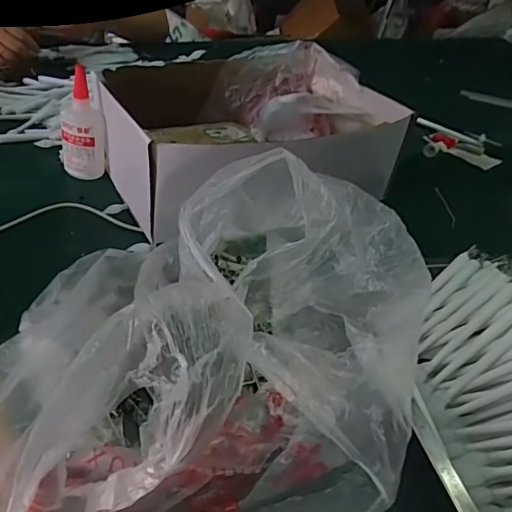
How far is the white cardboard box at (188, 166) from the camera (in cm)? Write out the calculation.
Edge pixels: (108, 158), (410, 119)
Physical span ≈ 40.1 cm
Apparent span = sqrt((410 - 108)^2 + (158 - 119)^2) = 305 px
Focal length ≈ 480 px
Depth = focal length * physical span / apparent span = 480 * 40.1 / 305 = 63.1 cm
